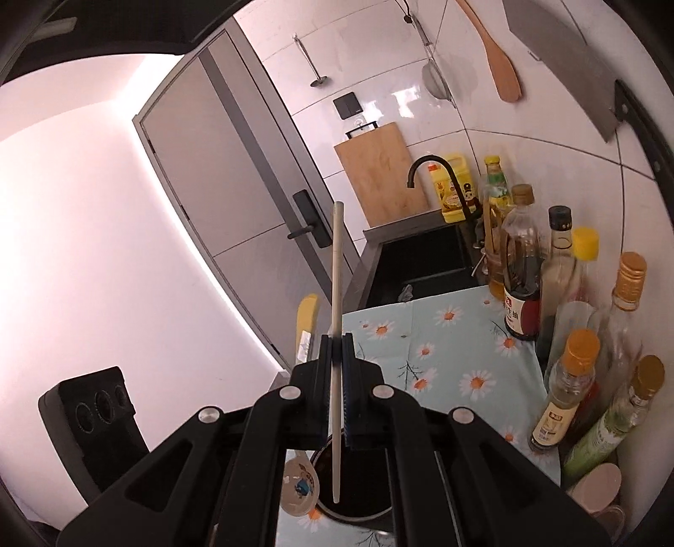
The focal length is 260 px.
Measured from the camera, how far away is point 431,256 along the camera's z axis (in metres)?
0.954

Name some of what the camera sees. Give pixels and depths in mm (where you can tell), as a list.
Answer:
- cup (358, 501)
- chopstick (336, 337): 119 mm

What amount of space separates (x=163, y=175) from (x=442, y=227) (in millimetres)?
1501

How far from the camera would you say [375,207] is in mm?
985

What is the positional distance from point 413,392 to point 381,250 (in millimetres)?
625

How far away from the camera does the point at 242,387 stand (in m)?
1.563

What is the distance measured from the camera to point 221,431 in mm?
62

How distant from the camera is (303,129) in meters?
0.902

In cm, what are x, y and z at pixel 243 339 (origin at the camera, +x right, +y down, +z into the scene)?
(-62.5, 41.7, 165.8)

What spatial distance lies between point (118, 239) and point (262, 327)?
1085 millimetres

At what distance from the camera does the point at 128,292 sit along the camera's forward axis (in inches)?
40.67

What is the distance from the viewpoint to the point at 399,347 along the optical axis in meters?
0.505

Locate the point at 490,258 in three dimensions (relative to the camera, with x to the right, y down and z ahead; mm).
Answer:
(307, -40, 441)

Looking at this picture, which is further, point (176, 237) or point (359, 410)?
point (176, 237)

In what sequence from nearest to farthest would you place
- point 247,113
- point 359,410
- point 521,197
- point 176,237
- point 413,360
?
point 359,410 → point 521,197 → point 413,360 → point 247,113 → point 176,237

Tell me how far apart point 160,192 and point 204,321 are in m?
0.845

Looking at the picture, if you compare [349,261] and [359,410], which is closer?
[359,410]

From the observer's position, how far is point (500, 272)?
430 mm
